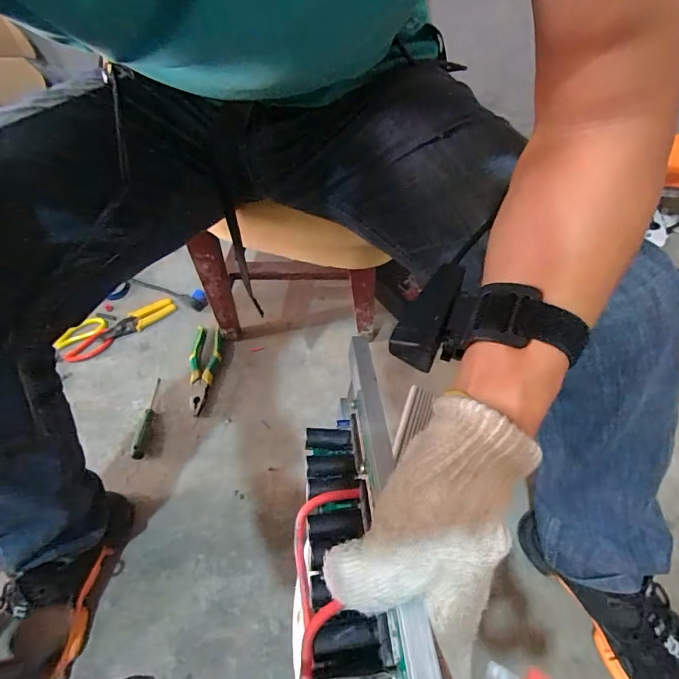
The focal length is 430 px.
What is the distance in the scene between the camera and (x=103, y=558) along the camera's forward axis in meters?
0.611

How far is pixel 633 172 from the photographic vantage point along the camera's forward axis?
23.4cm

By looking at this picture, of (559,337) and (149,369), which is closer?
(559,337)

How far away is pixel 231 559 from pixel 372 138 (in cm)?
58.9

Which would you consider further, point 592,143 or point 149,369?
point 149,369

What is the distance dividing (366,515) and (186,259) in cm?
94.0

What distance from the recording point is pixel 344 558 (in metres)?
0.204

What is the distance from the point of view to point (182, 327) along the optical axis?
888 mm

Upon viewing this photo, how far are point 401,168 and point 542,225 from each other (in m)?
0.168

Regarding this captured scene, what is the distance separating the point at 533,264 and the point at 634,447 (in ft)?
0.722

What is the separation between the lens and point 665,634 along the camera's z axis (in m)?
0.479

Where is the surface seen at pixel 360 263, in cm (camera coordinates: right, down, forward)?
(2.9, -10.5, 59.8)

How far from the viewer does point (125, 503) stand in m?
0.658

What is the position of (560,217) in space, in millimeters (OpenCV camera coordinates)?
(124, -68, 242)

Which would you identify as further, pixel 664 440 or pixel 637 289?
pixel 664 440

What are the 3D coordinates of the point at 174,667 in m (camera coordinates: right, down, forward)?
(-0.212, 0.422, 0.557)

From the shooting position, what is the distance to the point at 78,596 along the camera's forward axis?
1.871 ft

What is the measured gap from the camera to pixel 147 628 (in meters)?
0.584

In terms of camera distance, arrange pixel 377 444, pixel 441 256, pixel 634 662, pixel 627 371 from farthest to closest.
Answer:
pixel 634 662 → pixel 441 256 → pixel 627 371 → pixel 377 444

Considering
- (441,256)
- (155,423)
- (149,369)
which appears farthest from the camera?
(149,369)

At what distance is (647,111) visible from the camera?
23.0 centimetres

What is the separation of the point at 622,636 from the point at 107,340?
95.1 cm

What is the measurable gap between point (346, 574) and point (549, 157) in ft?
0.840
